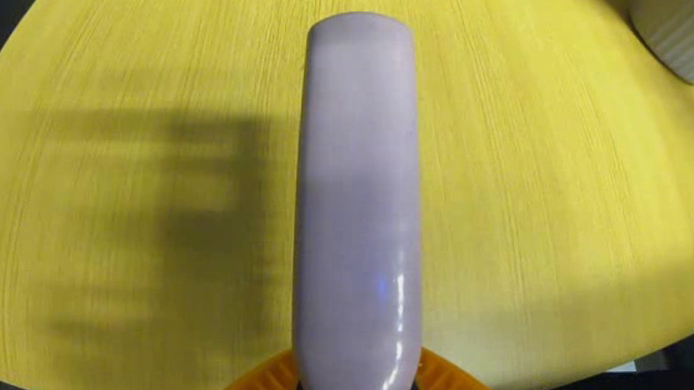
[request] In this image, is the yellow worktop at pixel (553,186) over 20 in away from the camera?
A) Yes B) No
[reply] B
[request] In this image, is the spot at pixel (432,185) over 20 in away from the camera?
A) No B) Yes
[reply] A
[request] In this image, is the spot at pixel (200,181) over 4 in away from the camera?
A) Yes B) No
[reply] A
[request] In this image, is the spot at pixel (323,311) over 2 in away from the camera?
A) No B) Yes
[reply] B
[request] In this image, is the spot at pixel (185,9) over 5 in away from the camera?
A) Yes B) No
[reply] A
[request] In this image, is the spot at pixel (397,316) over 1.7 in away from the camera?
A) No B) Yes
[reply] B
